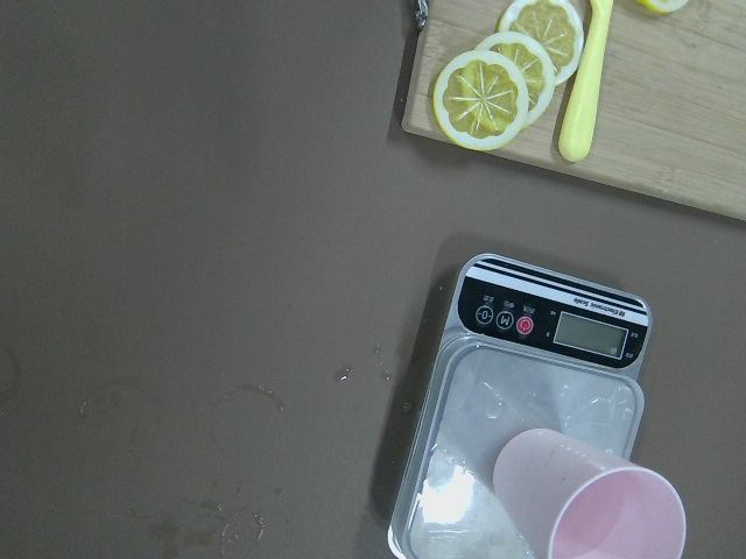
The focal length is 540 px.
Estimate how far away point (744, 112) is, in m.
0.377
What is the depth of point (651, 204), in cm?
38.6
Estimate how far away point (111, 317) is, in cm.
31.0
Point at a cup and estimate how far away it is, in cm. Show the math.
Position in the image: (623, 511)
Opposite edges: (495, 493), (676, 493)
Span in pixels = 676 - 495 = 181 px
Real span ~ 9.6 cm
Depth = focal length * real span / span in pixels = 540 * 9.6 / 181 = 28.6 cm
